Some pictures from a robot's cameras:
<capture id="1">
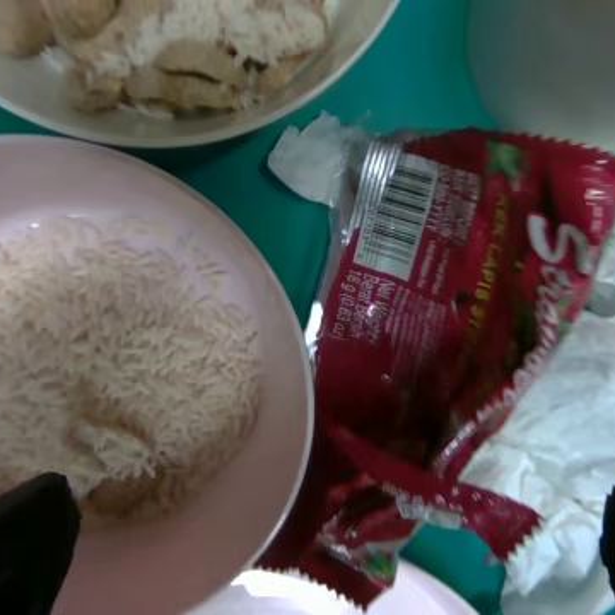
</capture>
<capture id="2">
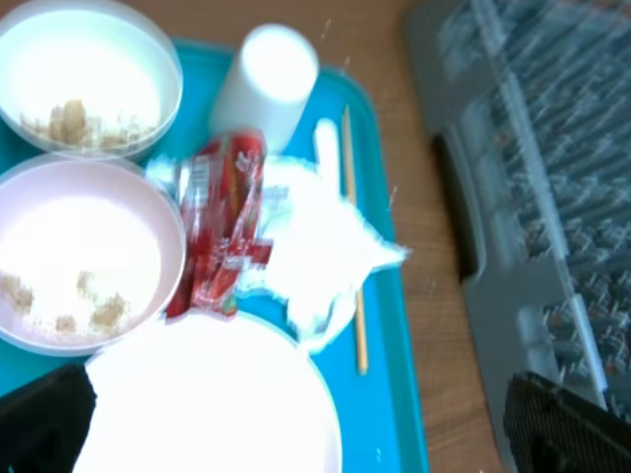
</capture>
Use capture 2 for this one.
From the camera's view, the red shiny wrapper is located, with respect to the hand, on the left.
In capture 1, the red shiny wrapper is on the right.
